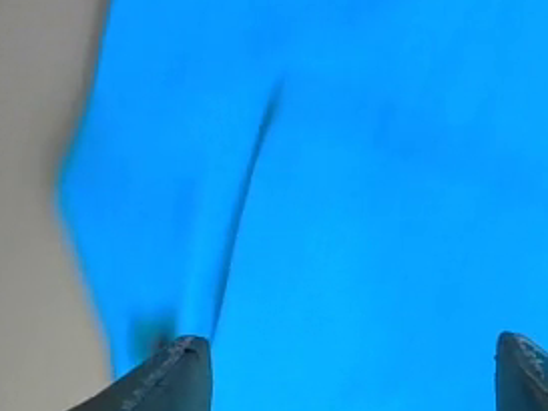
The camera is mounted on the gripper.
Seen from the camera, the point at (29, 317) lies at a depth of 29.5 cm.
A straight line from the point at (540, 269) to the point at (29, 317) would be 21.1 cm long.
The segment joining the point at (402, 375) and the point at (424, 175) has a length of 8.6 cm.
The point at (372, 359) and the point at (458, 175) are 8.5 cm apart.
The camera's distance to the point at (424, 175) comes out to 31.6 cm.
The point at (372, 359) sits 32.2 cm from the camera.
